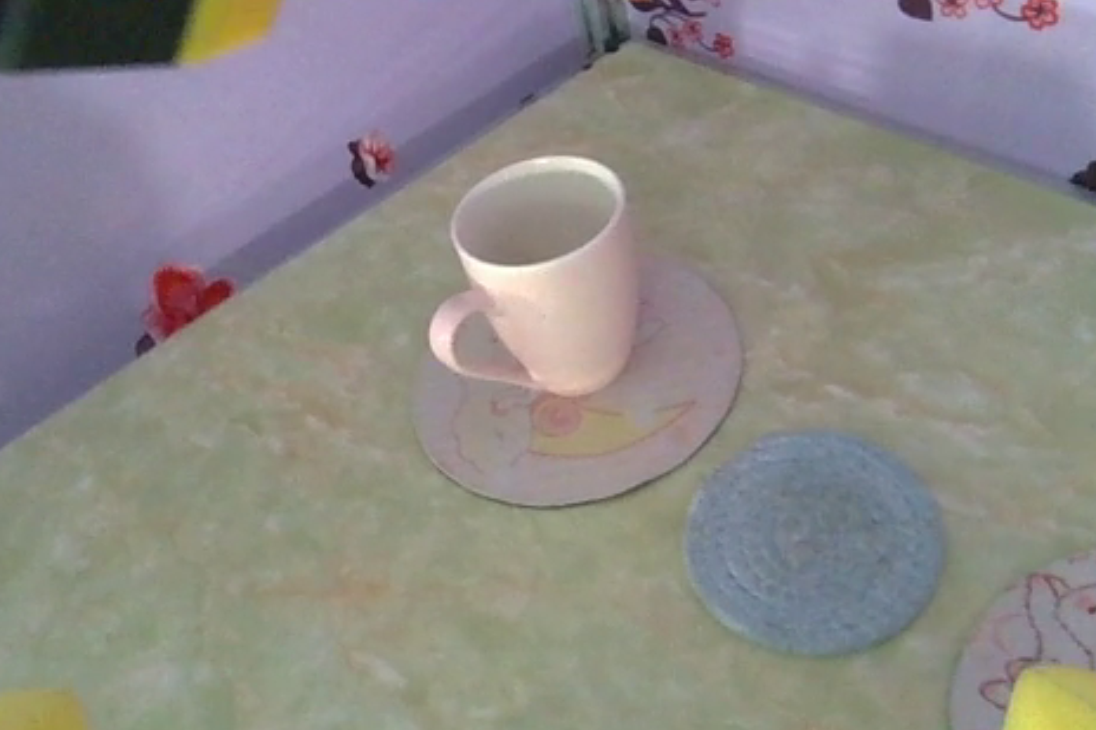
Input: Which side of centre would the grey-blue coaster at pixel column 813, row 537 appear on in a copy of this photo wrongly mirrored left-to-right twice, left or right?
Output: right
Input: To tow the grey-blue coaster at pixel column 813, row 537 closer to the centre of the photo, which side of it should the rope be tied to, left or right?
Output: left
